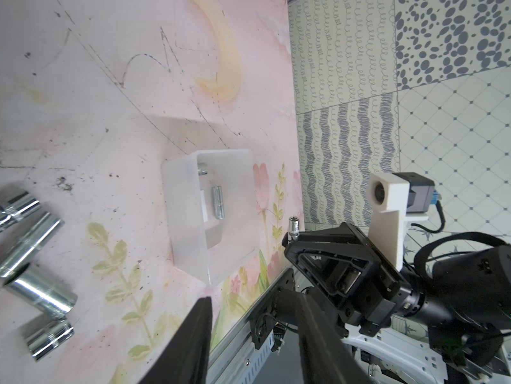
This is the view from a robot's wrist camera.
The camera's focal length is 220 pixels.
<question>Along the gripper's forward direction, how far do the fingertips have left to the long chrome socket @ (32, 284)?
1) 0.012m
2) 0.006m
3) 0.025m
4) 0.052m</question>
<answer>4)</answer>
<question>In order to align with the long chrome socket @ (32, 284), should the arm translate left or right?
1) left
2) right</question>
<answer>1)</answer>
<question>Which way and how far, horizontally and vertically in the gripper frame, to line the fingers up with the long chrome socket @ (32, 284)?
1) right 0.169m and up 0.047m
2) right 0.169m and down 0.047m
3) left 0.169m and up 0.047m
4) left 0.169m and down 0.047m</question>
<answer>4)</answer>
